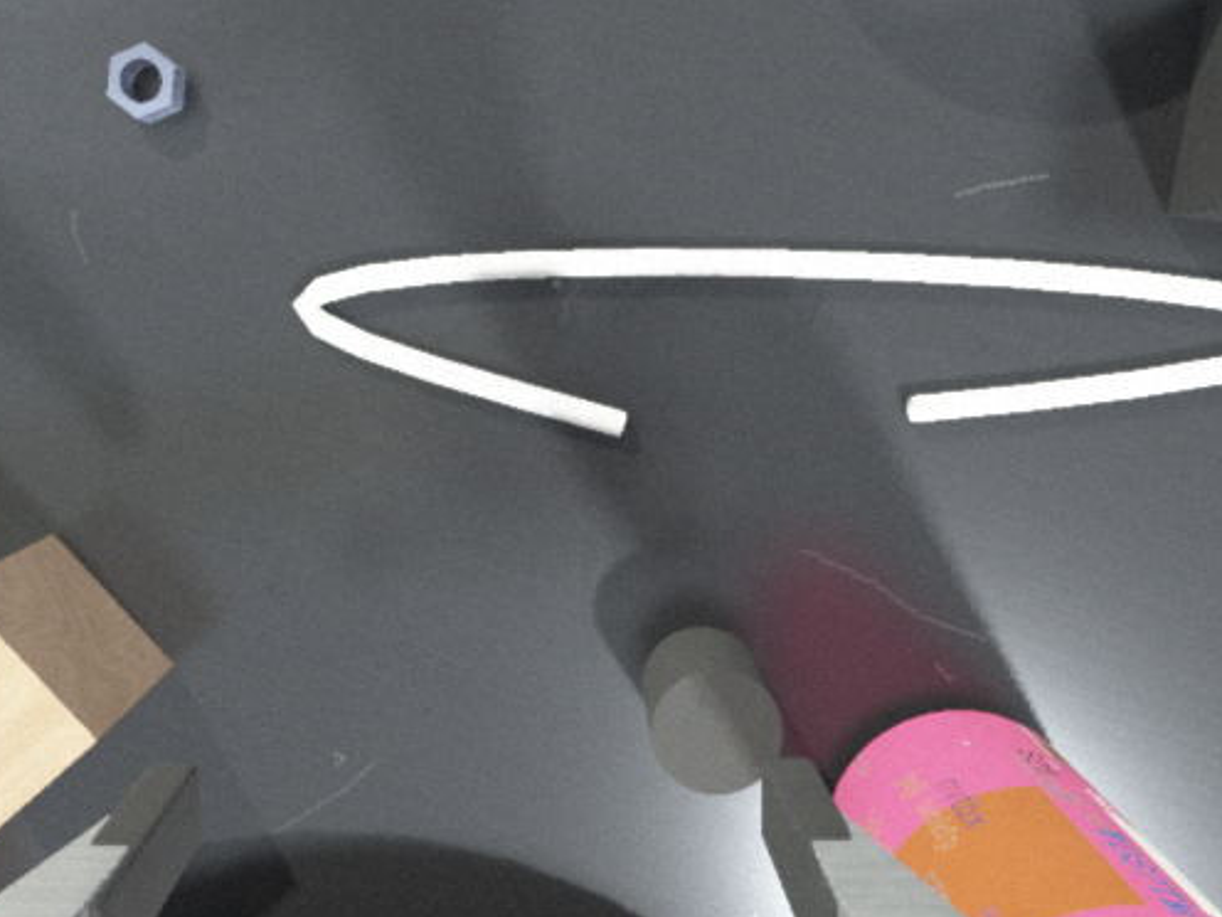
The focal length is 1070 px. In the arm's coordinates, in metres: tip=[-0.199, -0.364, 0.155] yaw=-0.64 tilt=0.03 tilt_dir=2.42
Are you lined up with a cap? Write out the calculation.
Cap: pixel (710, 711)
Where the gripper would land: (506, 641)
Error right in the image ≈ 0.040 m
Error up in the image ≈ -0.005 m
Image right, in the arm's axes = (cos(yaw), sin(yaw)) = (cos(-0.64), sin(-0.64)) = (0.802, -0.597)
Image up, in the arm's axes = (-sin(yaw), cos(yaw)) = (0.597, 0.802)
Move = error right · image right + error up · image up = 0.040 · (0.802, -0.597) + (-0.005) · (0.597, 0.802) = (0.029, -0.028) m
New position = tip + move = (-0.199, -0.364) + (0.029, -0.028) = (-0.170, -0.392) m
Distance to move = √(0.029² + (-0.028)²) = 0.040 m
Lined up (within 0.02 m)? 0.040 ≥ 0.02, so no
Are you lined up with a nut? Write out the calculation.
Nut: pixel (126, 75)
Where the gripper would land: (506, 641)
Error right in the image ≈ -0.073 m
Error up in the image ≈ 0.119 m
Image right, in the arm's axes = (cos(yaw), sin(yaw)) = (cos(-0.64), sin(-0.64)) = (0.802, -0.597)
Image up, in the arm's axes = (-sin(yaw), cos(yaw)) = (0.597, 0.802)
Move = error right · image right + error up · image up = -0.073 · (0.802, -0.597) + 0.119 · (0.597, 0.802) = (0.012, 0.139) m
New position = tip + move = (-0.199, -0.364) + (0.012, 0.139) = (-0.187, -0.225) m
Distance to move = √(0.012² + 0.139²) = 0.140 m
Lined up (within 0.02 m)? 0.140 ≥ 0.02, so no
